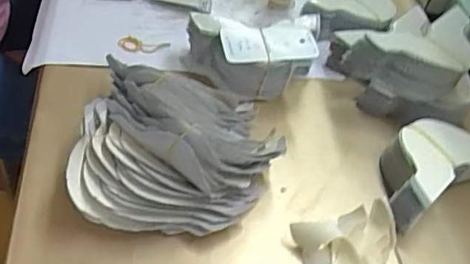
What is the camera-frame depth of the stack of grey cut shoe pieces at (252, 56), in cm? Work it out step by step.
Edge pixels: (188, 40), (319, 53)
Physical size across the line of sight: about 14.6 cm
Size in the image = sqrt((319 - 188)^2 + (53 - 40)^2) = 132 px
Focal length: about 540 px
Distance = focal length * physical size / size in the image = 540 * 14.6 / 132 = 59.7 cm
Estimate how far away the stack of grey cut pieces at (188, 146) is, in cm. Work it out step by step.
Edge pixels: (81, 127), (262, 186)
Physical size across the line of sight: about 17.7 cm
Size in the image = sqrt((262 - 81)^2 + (186 - 127)^2) = 190 px
Distance = focal length * physical size / size in the image = 540 * 17.7 / 190 = 50.3 cm
